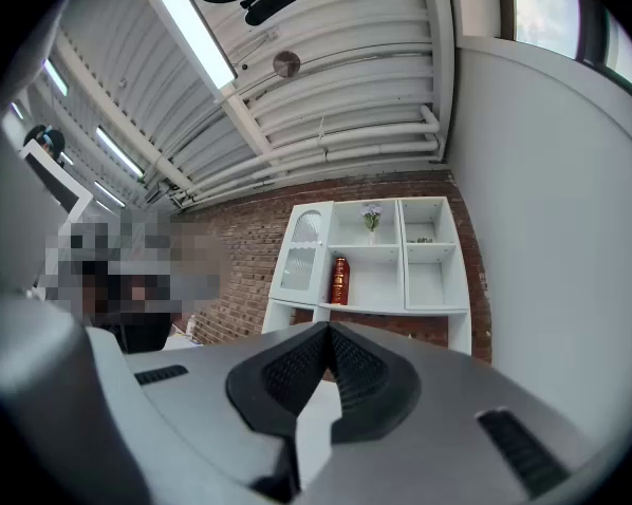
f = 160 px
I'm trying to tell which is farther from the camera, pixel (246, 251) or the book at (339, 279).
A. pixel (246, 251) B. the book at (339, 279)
A
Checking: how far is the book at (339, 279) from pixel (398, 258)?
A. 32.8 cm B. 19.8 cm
A
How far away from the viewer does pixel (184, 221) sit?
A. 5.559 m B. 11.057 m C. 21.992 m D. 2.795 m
D
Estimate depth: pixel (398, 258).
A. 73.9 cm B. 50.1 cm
A
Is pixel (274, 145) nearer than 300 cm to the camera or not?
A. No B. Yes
B
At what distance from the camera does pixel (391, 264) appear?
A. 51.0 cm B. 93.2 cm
B
